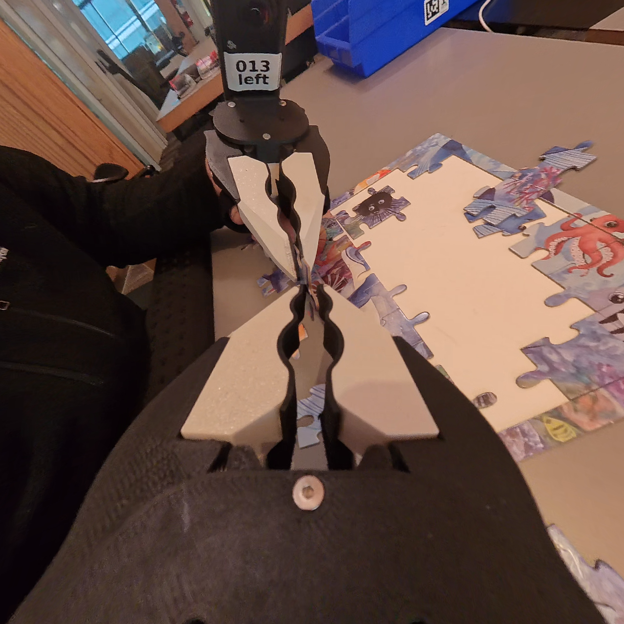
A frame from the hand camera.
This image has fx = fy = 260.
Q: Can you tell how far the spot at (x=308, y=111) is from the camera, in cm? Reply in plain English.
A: In this image, the depth of the spot at (x=308, y=111) is roughly 51.2 centimeters.
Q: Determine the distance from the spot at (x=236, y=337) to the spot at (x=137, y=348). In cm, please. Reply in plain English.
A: A string stretched from the spot at (x=236, y=337) to the spot at (x=137, y=348) would measure 25.7 centimeters.
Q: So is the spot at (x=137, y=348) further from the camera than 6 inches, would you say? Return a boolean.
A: True
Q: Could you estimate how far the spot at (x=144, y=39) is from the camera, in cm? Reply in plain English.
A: The spot at (x=144, y=39) lies at roughly 407.2 centimeters from the camera.
